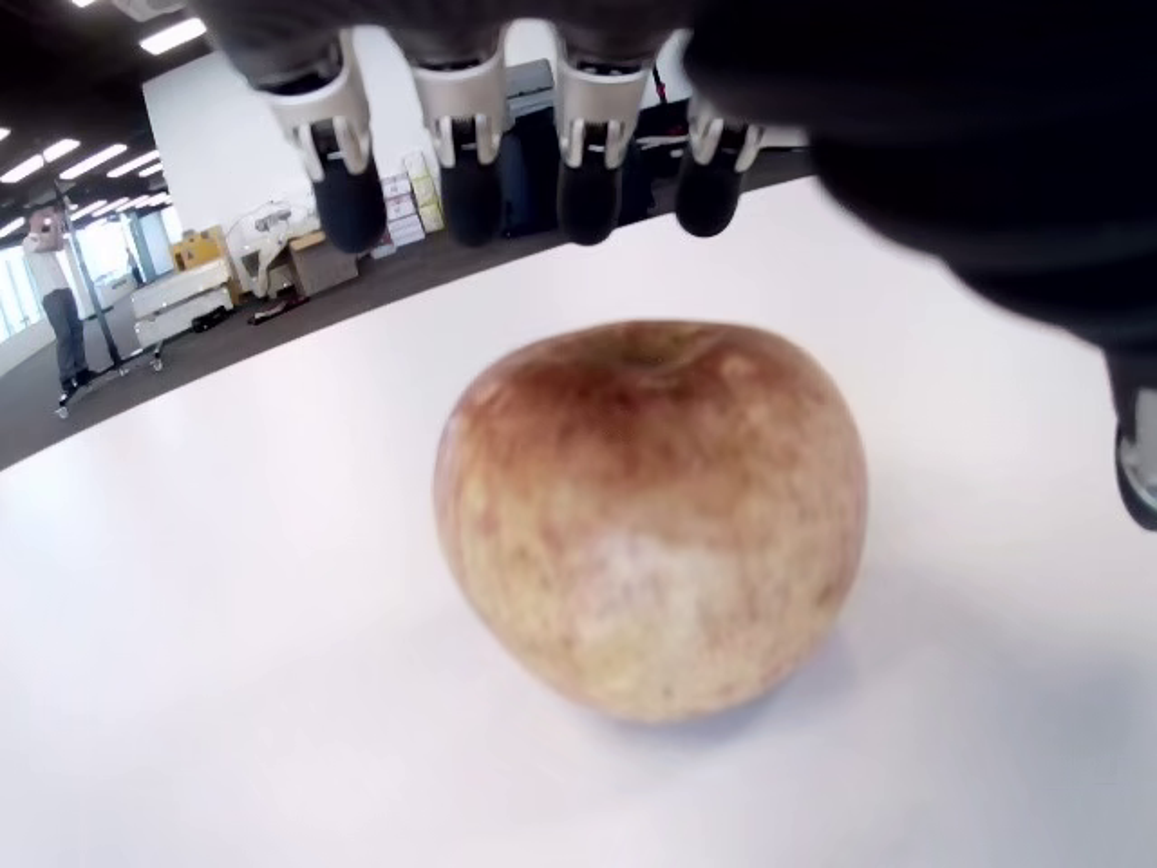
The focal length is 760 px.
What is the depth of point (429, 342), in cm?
43.4
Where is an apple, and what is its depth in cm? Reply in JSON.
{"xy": [649, 514], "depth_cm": 9.8}
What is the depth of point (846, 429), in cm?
11.4
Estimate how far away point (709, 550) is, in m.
0.098
